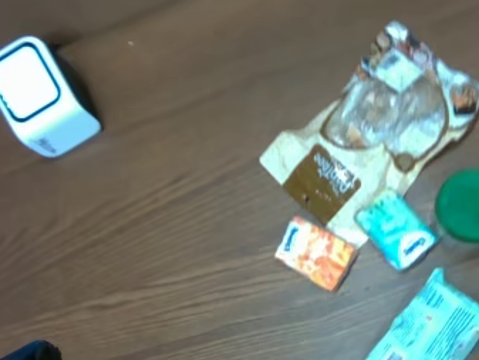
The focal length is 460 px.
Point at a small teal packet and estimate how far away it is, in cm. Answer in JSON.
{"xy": [404, 236], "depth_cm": 46.3}
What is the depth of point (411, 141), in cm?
50.4
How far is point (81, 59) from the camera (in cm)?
65.3
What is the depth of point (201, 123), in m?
0.583
